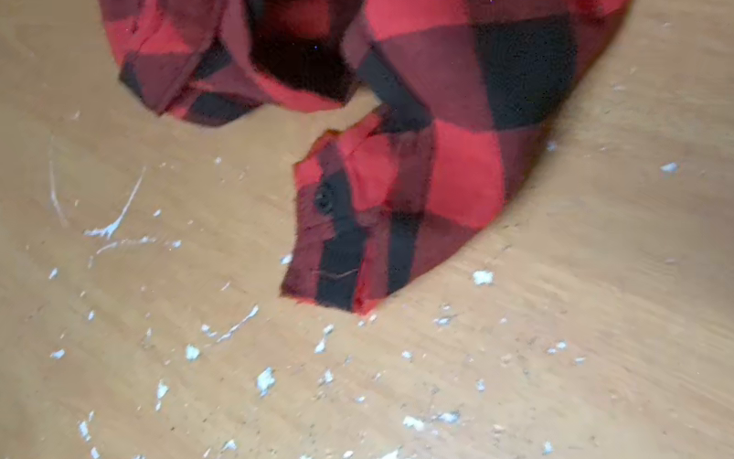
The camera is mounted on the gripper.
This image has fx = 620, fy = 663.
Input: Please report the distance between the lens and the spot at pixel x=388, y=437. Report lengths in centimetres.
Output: Approximately 25.5 cm.
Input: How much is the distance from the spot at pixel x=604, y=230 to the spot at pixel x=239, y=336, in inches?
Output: Approximately 7.1 in.
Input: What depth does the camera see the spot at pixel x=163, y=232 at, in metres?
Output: Approximately 0.354 m.
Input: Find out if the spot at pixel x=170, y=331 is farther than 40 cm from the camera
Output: No.
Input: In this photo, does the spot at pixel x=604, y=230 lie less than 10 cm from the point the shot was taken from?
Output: No.
